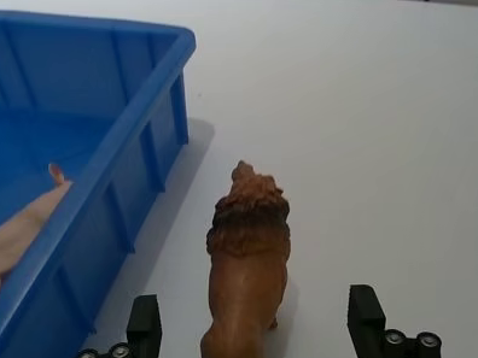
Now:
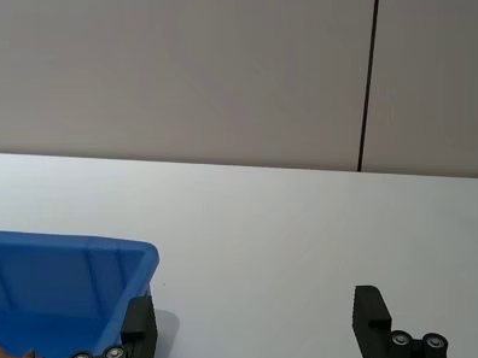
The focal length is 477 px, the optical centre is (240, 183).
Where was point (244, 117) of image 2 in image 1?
out of view
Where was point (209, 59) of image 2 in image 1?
out of view
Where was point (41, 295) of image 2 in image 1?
[64, 91]
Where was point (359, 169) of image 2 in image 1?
out of view
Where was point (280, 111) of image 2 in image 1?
out of view
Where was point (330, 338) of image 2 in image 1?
[383, 156]
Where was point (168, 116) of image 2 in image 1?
out of view
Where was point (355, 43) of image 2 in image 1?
out of view
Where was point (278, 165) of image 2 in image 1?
out of view
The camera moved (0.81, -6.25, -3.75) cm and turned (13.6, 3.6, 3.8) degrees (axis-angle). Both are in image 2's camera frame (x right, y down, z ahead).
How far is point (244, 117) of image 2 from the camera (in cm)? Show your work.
In image 1: out of view, so can't triangulate
Estimated depth: about 55.3 cm
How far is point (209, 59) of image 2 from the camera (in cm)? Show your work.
In image 1: out of view, so can't triangulate
Estimated depth: about 52.4 cm
